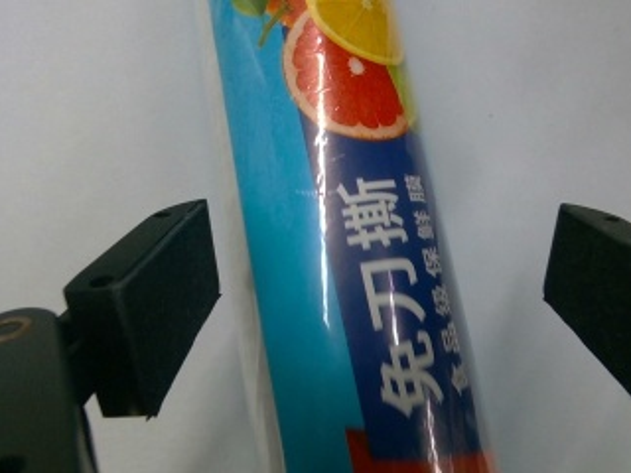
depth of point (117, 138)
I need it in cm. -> approx. 16.1 centimetres
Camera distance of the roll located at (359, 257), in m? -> approx. 0.091 metres
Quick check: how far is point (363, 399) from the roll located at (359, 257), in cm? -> approx. 2.9 centimetres
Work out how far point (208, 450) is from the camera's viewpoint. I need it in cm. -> approx. 14.1 centimetres
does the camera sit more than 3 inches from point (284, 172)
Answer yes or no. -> yes
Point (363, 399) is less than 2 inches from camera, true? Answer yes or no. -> no
